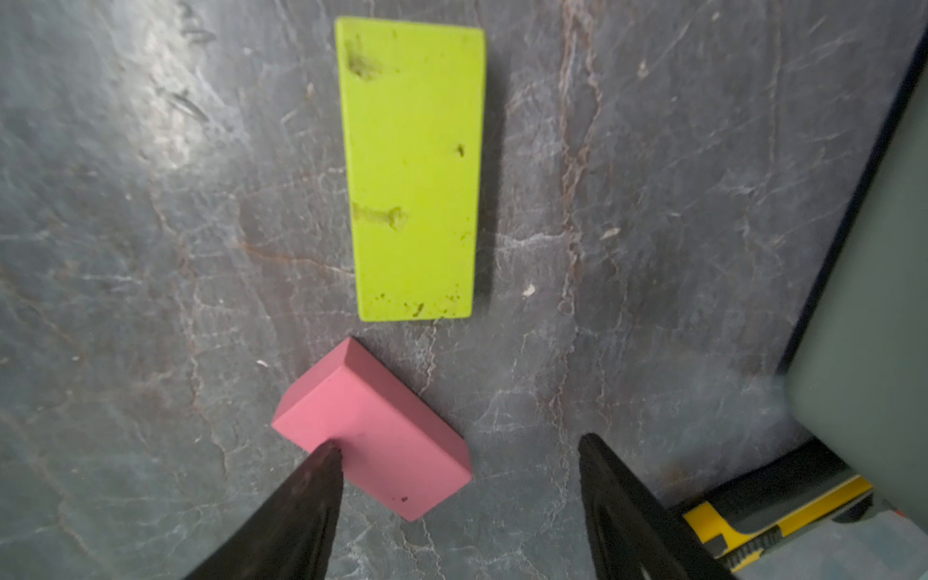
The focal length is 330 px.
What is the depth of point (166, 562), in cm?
12.5
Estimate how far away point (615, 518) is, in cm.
7.5
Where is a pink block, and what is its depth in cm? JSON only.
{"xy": [346, 403], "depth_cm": 9.1}
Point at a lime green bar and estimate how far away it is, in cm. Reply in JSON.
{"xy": [411, 69], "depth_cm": 6.5}
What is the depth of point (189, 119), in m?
0.07
